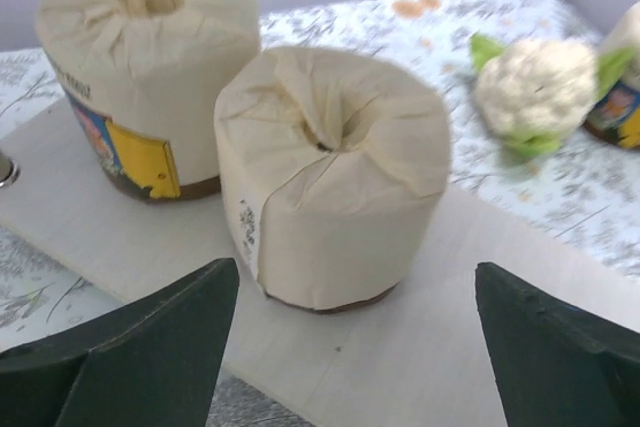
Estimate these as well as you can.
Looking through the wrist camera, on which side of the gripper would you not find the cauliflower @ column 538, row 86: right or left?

Left

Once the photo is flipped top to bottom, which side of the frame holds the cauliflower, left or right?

Right

